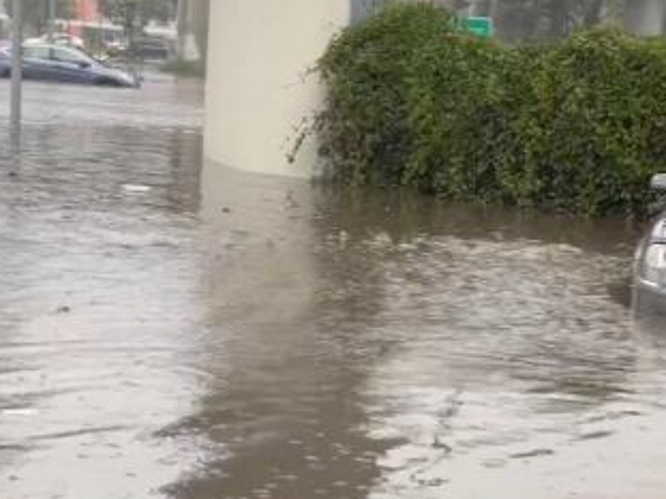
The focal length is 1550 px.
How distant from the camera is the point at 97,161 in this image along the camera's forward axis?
20845mm

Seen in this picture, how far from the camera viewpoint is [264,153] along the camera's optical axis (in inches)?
798

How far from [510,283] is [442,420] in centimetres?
484

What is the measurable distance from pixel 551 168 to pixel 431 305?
23.2 ft

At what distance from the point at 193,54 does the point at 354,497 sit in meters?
69.1

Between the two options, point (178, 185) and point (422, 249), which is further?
point (178, 185)

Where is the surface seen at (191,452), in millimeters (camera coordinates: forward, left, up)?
(6691, 601, -870)

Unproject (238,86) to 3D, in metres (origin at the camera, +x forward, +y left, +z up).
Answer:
(20.61, 1.22, 2.12)

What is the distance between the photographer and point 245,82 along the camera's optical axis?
67.3ft

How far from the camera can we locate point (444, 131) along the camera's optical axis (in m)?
18.2

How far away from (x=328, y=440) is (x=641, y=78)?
10.8 metres

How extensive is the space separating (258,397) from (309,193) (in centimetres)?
1065

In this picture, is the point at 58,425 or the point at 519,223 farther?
the point at 519,223

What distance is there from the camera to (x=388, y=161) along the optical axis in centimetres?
1929

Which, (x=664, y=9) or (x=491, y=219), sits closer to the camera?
(x=491, y=219)

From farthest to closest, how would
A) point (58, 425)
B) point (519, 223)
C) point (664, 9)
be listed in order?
point (664, 9), point (519, 223), point (58, 425)

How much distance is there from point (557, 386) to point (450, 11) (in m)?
11.6

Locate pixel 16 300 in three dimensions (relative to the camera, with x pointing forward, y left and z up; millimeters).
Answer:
(10020, 1988, -328)

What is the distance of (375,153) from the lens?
63.3 ft

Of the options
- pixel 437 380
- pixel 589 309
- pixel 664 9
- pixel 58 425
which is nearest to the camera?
pixel 58 425

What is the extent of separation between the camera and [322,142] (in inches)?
781

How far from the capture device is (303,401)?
7728 mm

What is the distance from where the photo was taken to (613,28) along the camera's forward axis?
1760 centimetres
